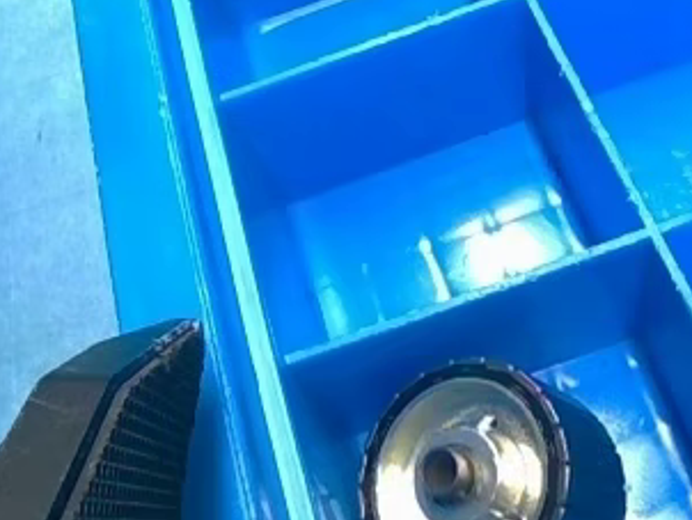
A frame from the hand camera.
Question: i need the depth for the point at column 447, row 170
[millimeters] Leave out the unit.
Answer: 172

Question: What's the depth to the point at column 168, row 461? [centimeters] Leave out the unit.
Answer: 8.9

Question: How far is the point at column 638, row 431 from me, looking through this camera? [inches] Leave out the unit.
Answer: 5.6

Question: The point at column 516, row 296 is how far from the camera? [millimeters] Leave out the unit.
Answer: 127

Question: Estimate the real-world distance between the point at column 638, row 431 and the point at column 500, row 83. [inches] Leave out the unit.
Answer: 2.5

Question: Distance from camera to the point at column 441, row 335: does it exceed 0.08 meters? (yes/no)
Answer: Yes

